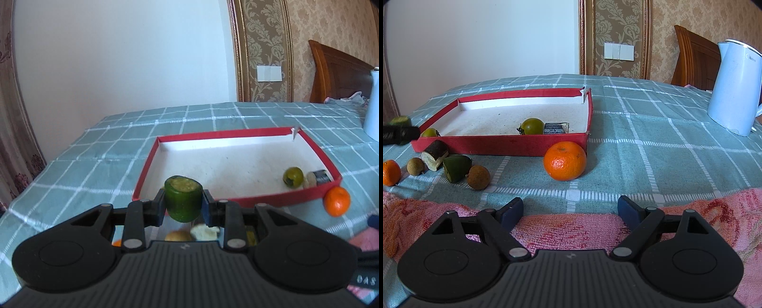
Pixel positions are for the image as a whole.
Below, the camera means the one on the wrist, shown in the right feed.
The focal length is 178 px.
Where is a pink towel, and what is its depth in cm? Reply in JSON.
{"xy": [572, 227], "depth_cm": 13.0}
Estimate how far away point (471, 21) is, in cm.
61.0
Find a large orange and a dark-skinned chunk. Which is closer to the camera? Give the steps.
Large orange: at (564, 160), depth ~ 17.3 cm
Dark-skinned chunk: at (435, 154), depth ~ 19.4 cm
Comparison: 17.3 < 19.4
Closer to the camera: large orange
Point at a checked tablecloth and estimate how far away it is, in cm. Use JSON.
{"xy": [655, 151], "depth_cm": 23.1}
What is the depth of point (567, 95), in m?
0.356
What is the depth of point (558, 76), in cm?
61.5
